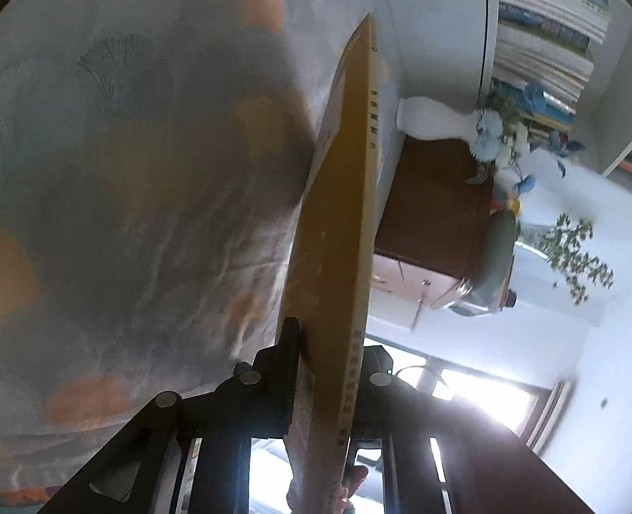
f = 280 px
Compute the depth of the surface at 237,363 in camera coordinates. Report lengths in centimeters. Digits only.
22.7

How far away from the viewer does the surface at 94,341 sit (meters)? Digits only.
0.100

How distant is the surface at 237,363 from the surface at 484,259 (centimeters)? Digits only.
56.9

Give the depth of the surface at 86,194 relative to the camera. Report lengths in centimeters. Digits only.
8.3

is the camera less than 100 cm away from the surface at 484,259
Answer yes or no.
Yes

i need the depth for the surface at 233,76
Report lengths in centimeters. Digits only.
13.0

